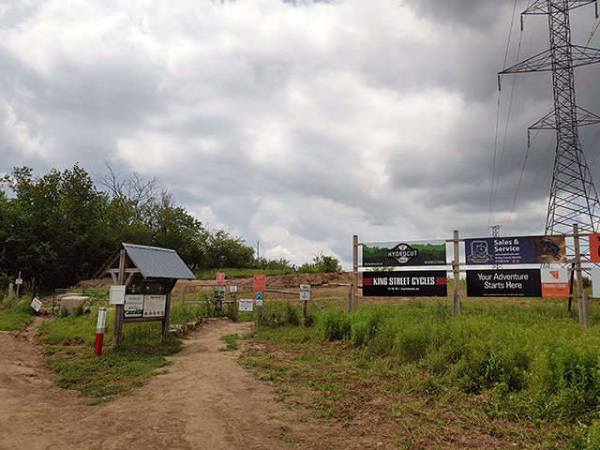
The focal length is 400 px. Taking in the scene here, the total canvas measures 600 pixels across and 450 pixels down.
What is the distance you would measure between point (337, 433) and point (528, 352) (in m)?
3.71

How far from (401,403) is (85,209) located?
35172 mm

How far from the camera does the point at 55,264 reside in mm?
33094

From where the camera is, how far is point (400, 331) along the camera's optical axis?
959 centimetres

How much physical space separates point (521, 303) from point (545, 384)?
17377 millimetres

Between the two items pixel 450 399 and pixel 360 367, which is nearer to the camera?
pixel 450 399

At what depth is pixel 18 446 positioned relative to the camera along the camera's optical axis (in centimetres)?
444

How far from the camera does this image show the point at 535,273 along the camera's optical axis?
13102 millimetres

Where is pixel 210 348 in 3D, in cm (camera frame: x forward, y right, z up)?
(1151, -257, -353)

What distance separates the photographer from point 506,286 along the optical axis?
1337 cm

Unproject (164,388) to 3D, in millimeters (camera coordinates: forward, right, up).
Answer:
(7082, -2389, -2884)

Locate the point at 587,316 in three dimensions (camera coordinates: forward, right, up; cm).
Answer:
(1234, 883, -281)

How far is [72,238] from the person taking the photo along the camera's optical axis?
34.2 meters

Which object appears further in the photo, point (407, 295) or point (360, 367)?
point (407, 295)

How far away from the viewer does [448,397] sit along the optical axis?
6.36m

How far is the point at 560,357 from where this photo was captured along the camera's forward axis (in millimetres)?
5875

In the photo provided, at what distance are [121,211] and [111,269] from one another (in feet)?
99.3

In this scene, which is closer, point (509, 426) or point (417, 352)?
point (509, 426)

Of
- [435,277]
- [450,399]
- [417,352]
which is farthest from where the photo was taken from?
[435,277]

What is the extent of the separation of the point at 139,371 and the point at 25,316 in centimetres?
1188

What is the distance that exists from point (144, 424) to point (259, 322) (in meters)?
10.2

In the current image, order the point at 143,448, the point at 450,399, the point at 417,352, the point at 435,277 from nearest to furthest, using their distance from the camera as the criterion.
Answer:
the point at 143,448 → the point at 450,399 → the point at 417,352 → the point at 435,277

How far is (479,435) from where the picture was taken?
5059mm
